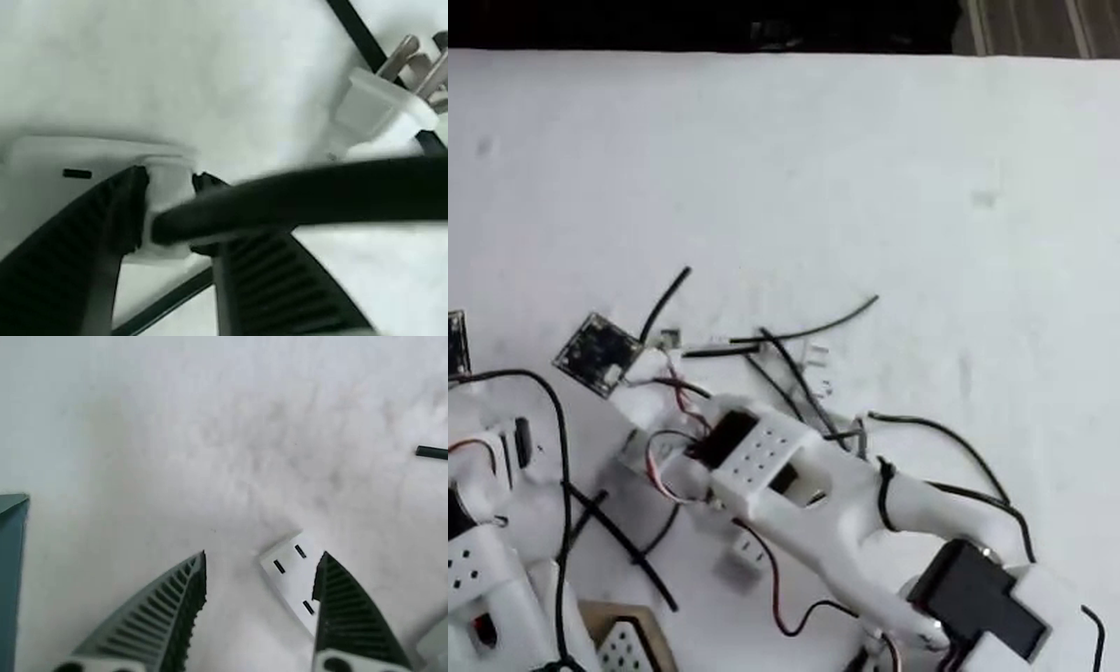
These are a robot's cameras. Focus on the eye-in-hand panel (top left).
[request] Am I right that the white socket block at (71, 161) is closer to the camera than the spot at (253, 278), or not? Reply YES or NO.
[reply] NO
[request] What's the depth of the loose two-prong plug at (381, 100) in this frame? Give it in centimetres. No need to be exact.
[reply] 14 cm
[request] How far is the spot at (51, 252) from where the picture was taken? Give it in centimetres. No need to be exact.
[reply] 10 cm
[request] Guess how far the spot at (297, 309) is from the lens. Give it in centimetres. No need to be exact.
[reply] 9 cm
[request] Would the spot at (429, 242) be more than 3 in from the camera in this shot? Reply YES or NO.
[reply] YES
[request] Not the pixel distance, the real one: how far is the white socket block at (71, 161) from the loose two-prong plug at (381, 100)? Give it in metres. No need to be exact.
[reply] 0.09 m
